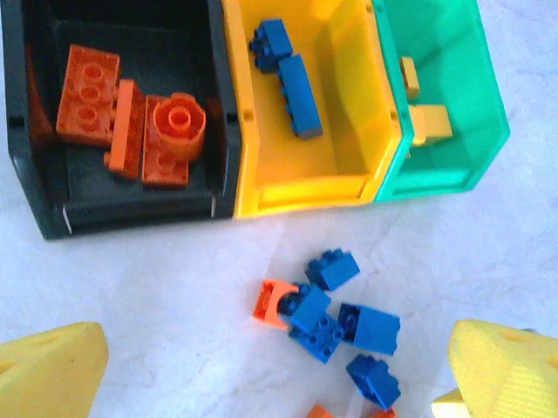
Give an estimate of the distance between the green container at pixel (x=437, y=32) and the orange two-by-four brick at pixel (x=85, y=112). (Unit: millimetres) Around 332 millimetres
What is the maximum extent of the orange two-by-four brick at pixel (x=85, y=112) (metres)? Around 0.068 metres
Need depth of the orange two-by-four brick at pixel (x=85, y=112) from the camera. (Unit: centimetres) Around 23.4 centimetres
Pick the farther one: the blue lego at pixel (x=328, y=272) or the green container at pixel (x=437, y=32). The green container
